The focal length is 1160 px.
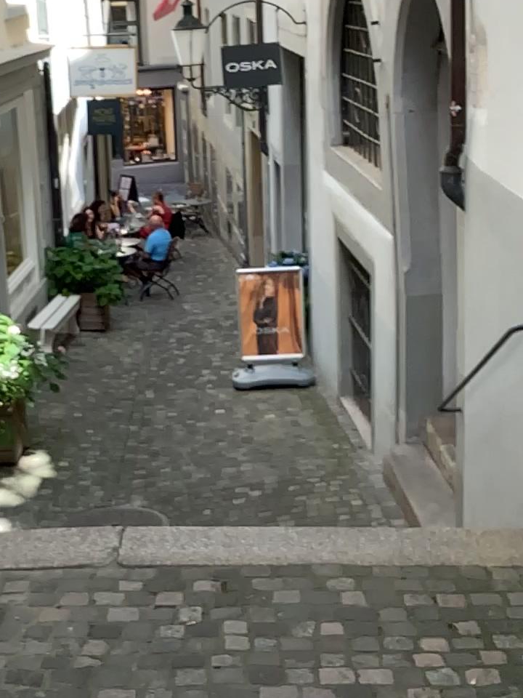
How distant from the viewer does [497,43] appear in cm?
473

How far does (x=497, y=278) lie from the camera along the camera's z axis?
4.94m

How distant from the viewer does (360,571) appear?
395cm

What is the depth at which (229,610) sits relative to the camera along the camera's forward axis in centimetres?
366

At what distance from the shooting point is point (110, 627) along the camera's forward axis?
3.54 meters

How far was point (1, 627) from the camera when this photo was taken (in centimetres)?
354

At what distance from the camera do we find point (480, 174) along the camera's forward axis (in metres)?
4.96
